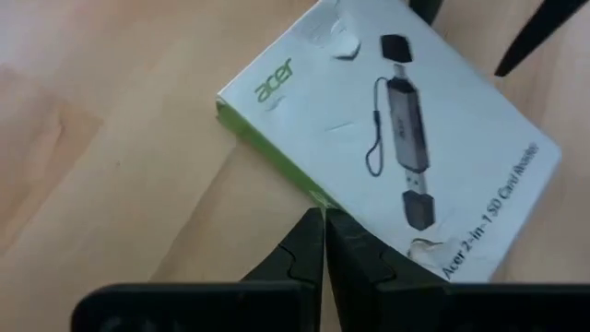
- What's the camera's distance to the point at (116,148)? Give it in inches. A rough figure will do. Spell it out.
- four inches
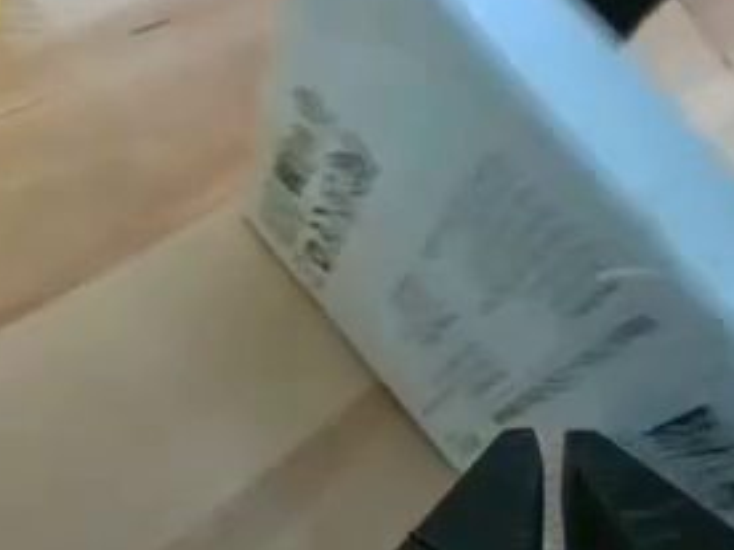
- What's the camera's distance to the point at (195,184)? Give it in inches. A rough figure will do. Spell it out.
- seven inches
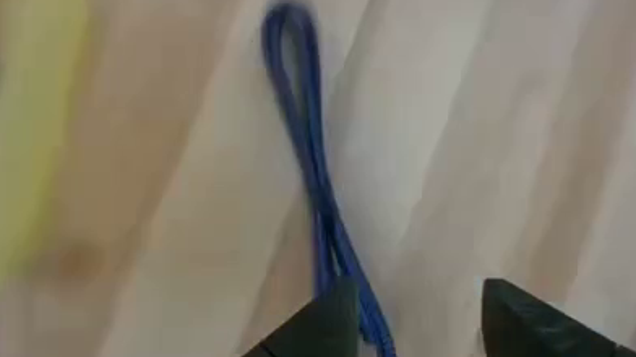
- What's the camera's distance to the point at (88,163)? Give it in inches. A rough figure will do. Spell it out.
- eight inches
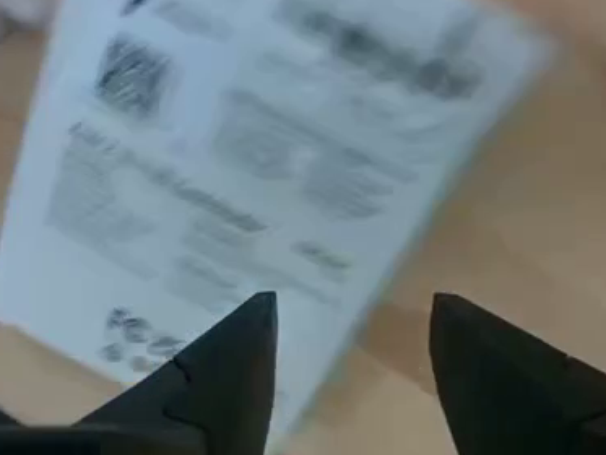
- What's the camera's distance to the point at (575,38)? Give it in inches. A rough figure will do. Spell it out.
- four inches
